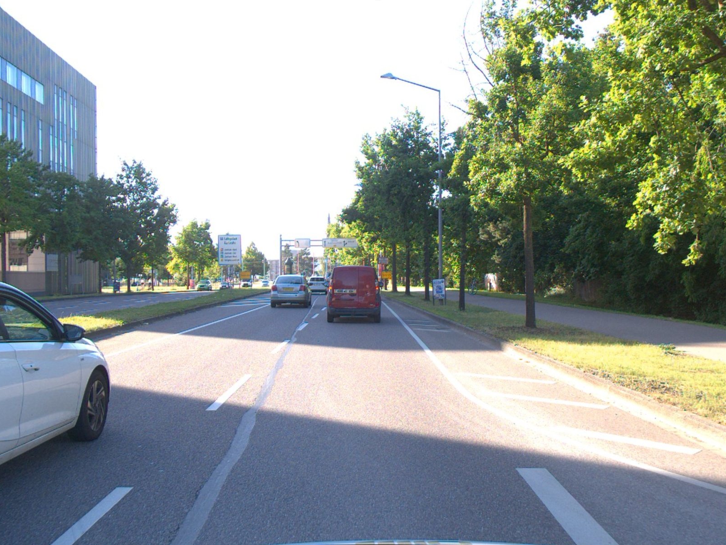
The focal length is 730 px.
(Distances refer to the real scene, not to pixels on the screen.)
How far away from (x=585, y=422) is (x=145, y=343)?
36.3ft

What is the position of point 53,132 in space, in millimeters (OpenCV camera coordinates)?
(-31229, -13477, 74380)

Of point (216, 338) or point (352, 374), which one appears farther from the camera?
point (216, 338)

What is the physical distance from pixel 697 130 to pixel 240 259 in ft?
141

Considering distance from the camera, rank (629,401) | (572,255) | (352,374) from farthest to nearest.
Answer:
1. (572,255)
2. (352,374)
3. (629,401)

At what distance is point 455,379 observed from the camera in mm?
11062

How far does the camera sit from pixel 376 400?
8987 mm

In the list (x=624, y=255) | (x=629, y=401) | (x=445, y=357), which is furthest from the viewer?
(x=624, y=255)

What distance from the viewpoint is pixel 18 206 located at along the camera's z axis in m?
46.5

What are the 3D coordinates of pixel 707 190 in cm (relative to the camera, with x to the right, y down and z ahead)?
(455, -103, 959)

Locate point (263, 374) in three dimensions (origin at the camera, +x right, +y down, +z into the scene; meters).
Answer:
(-1.51, 1.49, 11.21)

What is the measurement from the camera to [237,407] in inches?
336

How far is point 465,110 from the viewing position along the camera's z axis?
19.1 meters

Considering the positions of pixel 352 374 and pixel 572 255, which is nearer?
pixel 352 374

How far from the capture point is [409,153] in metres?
39.2

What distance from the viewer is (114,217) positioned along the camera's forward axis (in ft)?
219

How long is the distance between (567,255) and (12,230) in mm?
34139

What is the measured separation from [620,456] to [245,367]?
23.7 ft

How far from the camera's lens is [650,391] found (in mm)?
8914

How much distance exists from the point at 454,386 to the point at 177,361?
5.28 m

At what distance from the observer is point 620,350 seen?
46.3 feet

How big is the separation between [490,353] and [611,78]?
20.8 feet

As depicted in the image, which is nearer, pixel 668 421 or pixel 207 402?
pixel 668 421
